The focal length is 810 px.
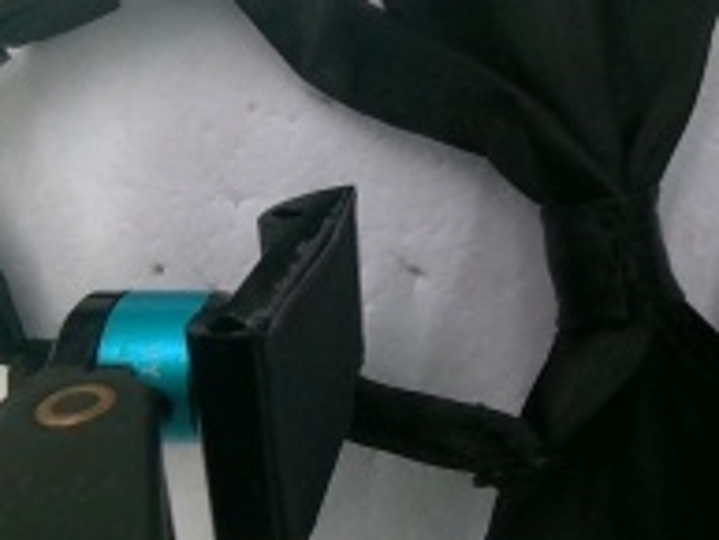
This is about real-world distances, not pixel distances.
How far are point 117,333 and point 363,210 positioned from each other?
4.6 cm

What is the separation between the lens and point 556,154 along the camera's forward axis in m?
0.097

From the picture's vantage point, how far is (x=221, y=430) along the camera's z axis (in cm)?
7.4

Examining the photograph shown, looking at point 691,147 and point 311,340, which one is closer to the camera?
point 311,340

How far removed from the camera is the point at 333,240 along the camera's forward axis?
0.088 metres

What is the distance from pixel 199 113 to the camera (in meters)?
0.125

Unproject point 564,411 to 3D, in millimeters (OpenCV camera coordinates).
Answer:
(24, 17, 93)

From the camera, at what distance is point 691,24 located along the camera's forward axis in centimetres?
9.3

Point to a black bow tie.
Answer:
[601, 266]

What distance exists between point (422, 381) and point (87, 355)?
1.99 inches

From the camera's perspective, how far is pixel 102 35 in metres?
0.129

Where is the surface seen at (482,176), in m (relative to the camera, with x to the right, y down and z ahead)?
(0.018, -0.013, 0.114)

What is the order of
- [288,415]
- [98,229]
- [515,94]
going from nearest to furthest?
[288,415], [515,94], [98,229]

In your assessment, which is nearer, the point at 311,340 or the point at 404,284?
the point at 311,340

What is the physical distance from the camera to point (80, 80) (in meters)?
0.131

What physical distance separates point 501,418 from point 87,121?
0.259 feet

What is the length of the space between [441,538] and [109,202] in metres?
0.070

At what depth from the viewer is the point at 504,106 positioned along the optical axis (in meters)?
0.099
